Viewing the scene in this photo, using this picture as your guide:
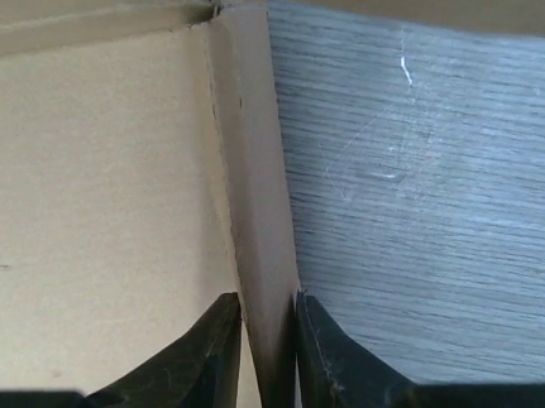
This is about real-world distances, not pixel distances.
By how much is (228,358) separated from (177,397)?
0.128 feet

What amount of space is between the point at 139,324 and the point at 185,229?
0.135 ft

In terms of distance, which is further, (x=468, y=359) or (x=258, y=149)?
(x=468, y=359)

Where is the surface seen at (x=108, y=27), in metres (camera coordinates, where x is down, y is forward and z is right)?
(-0.049, 0.141, -0.045)

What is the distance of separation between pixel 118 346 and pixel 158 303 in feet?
0.082

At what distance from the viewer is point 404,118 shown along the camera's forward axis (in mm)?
143

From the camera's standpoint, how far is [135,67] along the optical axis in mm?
144

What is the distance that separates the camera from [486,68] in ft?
0.451

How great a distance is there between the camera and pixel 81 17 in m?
0.140

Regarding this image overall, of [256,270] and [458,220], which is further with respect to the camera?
[458,220]

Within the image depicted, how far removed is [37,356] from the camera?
179 mm

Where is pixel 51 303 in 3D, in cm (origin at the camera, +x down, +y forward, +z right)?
(3.5, 17.1, -7.8)

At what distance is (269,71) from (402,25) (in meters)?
0.037

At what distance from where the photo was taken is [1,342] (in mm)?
178

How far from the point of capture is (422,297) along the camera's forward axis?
163 millimetres

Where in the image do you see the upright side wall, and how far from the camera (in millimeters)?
[251, 162], 123 millimeters

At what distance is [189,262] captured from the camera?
16.3cm

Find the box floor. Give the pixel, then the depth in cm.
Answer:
(39,211), 16.0 cm

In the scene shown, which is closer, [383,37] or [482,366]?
[383,37]
